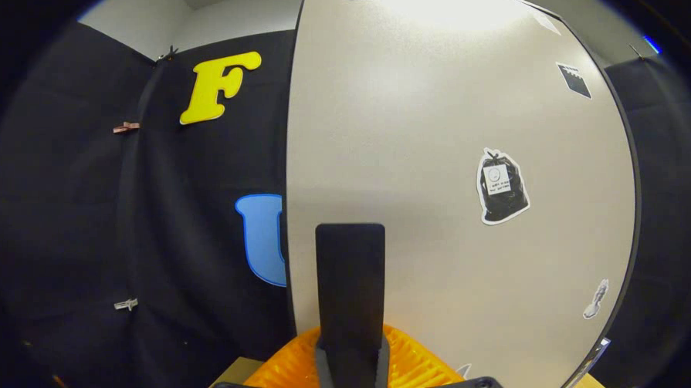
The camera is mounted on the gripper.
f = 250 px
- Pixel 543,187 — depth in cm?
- about 15.5 centimeters
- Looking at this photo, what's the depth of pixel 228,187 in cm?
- about 62.8 centimeters
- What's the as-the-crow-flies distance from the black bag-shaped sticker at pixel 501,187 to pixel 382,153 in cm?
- about 9.4 centimeters
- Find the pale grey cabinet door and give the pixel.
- 440,163
